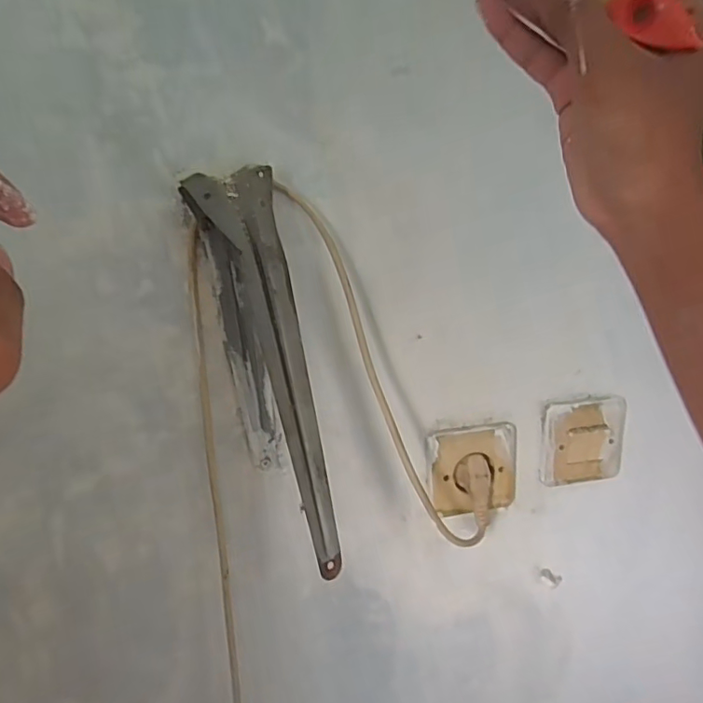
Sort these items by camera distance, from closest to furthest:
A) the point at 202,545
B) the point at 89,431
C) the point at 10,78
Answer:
1. the point at 10,78
2. the point at 89,431
3. the point at 202,545

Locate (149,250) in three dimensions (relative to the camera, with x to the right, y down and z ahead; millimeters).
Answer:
(-147, -73, 392)

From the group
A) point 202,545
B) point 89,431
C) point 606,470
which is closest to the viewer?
point 89,431

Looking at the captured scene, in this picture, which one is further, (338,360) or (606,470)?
(606,470)

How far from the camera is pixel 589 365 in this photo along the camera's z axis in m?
0.49

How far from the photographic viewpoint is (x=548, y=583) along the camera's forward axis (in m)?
0.52

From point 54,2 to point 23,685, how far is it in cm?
50.7

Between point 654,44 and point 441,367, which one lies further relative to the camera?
point 441,367

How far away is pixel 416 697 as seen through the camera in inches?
20.40

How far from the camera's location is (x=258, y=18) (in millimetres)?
377

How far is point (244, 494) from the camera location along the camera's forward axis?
0.44 meters

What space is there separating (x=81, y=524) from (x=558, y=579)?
436mm

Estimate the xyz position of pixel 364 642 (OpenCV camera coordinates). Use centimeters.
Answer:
(1.2, 26.9, 49.9)

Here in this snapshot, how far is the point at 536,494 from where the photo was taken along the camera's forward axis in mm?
509

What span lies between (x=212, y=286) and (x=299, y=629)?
0.31 m

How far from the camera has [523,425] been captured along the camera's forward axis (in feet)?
1.61

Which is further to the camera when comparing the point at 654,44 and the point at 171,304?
the point at 171,304

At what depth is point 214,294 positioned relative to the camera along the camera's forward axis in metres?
0.41

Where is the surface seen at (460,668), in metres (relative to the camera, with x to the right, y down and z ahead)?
(0.104, 0.303, 0.517)

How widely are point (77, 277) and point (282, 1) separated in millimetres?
242

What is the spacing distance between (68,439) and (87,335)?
0.08 meters

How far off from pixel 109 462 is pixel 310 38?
0.35m

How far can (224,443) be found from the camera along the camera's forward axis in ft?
1.42
